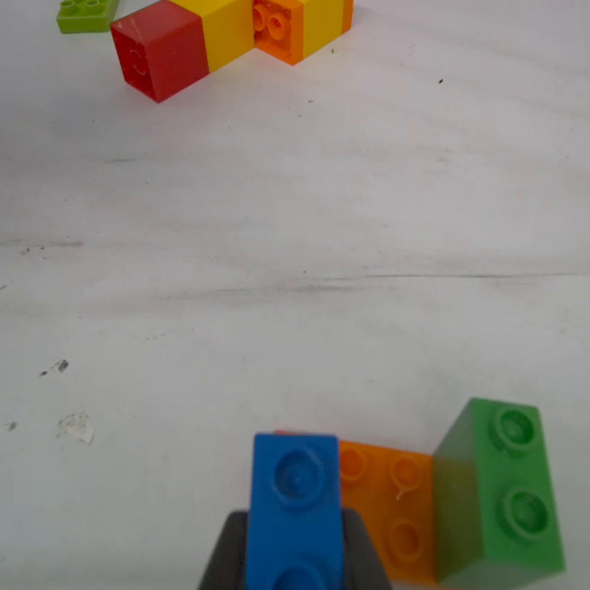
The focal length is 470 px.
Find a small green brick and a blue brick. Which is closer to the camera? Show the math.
Small green brick: at (88, 7), depth ≈ 30.3 cm
Blue brick: at (294, 542), depth ≈ 7.7 cm
Depths: 7.7 < 30.3
Answer: blue brick
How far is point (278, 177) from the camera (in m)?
0.23
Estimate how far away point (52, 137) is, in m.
0.24
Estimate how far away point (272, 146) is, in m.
0.24
